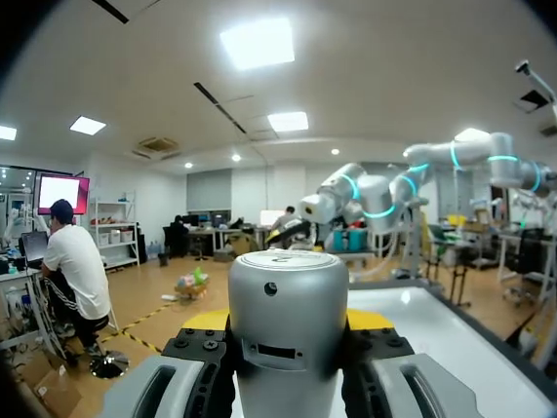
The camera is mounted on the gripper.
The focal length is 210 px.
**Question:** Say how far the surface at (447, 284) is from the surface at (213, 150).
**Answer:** Estimated: 503.2cm.

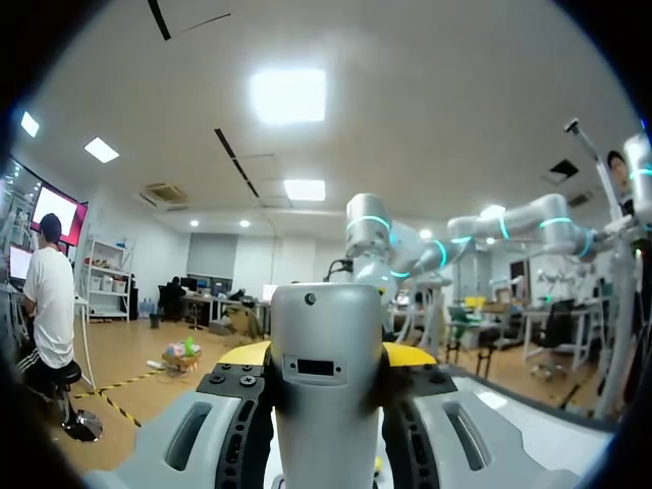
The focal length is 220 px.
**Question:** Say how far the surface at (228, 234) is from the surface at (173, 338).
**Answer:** Estimated: 295.2cm.

